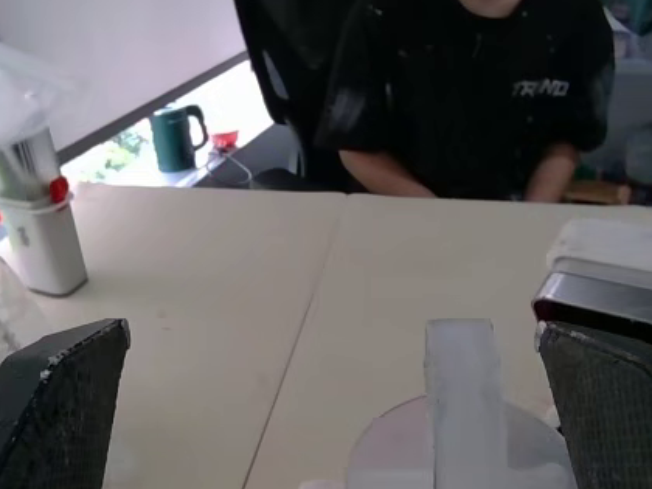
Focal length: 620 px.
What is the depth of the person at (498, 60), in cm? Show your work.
True size: about 47.1 cm
Edge pixels: (336, 53), (614, 65)
Apparent size = sqrt((614 - 336)^2 + (65 - 53)^2) = 278 px
Depth = focal length * true size / apparent size = 620 * 47.1 / 278 = 105.0 cm
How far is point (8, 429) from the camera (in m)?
0.064
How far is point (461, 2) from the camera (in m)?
0.933
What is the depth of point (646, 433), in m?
0.073
